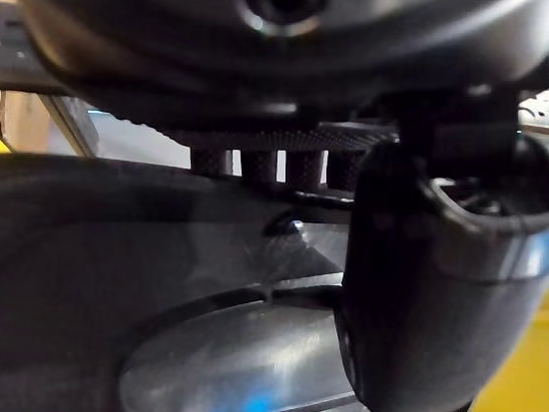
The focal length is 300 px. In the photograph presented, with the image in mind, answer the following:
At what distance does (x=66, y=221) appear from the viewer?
0.230 feet

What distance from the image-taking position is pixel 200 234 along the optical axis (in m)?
0.088

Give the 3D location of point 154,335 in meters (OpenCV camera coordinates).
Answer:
(-0.037, 0.040, 0.091)

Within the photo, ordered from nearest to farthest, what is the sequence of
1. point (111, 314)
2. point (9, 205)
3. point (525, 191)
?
point (525, 191)
point (9, 205)
point (111, 314)

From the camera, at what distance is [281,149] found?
8.4 centimetres

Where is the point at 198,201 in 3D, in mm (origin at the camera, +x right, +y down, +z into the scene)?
(-21, -1, 82)

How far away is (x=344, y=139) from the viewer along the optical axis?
2.94 inches

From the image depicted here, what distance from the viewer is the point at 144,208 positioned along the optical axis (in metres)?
0.075

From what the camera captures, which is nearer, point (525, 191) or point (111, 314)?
point (525, 191)

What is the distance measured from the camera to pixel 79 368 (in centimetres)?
8.5

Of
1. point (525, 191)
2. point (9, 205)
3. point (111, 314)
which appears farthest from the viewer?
point (111, 314)

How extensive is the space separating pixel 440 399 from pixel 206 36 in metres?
0.076

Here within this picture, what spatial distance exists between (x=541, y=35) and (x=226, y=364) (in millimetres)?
106

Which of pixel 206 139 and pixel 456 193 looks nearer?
pixel 456 193

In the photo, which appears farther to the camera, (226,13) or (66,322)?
(66,322)

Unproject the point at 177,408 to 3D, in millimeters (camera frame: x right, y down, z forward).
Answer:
(-31, 65, 93)

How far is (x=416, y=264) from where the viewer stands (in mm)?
46

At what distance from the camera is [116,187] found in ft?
0.204

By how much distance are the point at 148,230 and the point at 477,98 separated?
0.078 m

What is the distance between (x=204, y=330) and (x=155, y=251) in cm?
3.0

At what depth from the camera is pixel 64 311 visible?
0.080m

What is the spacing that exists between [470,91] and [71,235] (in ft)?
0.279

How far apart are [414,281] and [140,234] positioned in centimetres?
6.9
